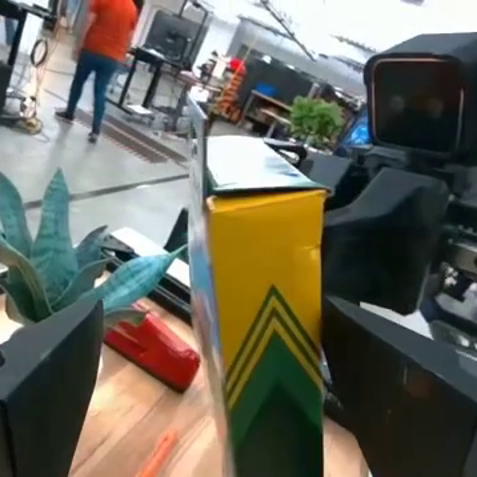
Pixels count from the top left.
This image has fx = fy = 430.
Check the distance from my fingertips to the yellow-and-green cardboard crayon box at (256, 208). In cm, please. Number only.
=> 3.5
